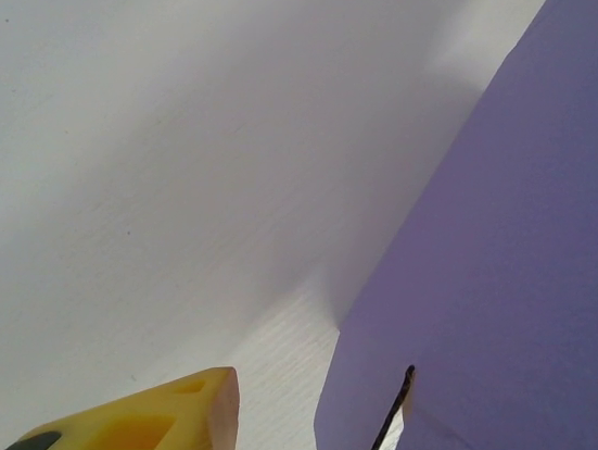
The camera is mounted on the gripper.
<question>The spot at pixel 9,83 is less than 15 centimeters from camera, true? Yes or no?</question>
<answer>no</answer>
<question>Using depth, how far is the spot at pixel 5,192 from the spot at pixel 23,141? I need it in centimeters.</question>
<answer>2.7 centimeters</answer>
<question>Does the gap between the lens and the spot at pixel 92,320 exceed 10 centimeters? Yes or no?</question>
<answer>yes</answer>
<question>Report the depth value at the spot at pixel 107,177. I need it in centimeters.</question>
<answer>21.5 centimeters</answer>
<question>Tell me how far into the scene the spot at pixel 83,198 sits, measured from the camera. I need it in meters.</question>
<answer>0.212 meters</answer>
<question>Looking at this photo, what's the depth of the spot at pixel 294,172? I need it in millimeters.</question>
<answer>222 millimeters</answer>
